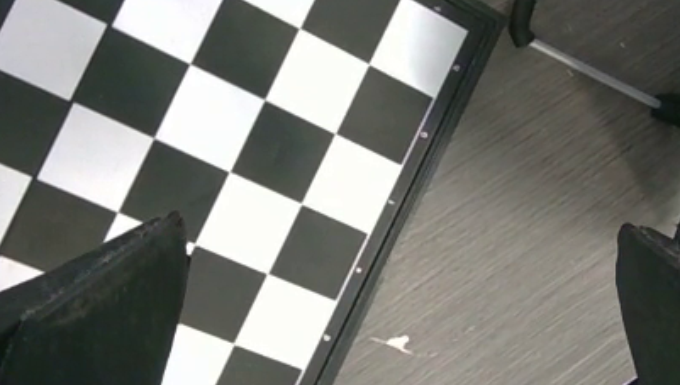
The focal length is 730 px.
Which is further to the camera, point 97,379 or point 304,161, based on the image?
point 304,161

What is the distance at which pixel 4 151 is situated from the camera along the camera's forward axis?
31.6 cm

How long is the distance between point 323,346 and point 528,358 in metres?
0.120

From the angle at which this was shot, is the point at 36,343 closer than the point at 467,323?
Yes

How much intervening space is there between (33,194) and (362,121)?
0.144 meters

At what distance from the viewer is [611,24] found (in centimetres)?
37.5

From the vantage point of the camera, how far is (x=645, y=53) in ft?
1.250

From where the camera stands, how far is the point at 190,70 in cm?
32.2

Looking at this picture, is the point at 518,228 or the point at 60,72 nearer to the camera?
the point at 60,72

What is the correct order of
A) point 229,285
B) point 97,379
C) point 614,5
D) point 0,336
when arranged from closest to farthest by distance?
1. point 0,336
2. point 97,379
3. point 229,285
4. point 614,5

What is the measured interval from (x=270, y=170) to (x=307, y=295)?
0.062 metres

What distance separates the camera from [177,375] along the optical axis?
13.53 inches

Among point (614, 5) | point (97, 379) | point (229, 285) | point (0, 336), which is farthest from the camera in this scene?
point (614, 5)

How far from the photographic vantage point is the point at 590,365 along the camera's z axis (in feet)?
1.328

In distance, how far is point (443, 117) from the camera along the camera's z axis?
0.346 meters

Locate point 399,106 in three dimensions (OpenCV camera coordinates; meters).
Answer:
(0.028, -0.041, 0.342)

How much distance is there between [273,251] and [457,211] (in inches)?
3.87

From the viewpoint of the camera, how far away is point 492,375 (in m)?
0.395

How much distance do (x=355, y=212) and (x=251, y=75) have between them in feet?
0.259

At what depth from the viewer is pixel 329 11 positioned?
0.329 meters

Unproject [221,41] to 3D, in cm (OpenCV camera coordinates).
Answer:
(-5.1, -6.6, 32.3)

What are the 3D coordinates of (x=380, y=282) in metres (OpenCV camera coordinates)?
(0.020, 0.043, 0.354)

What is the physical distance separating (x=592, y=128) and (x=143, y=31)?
23.1cm
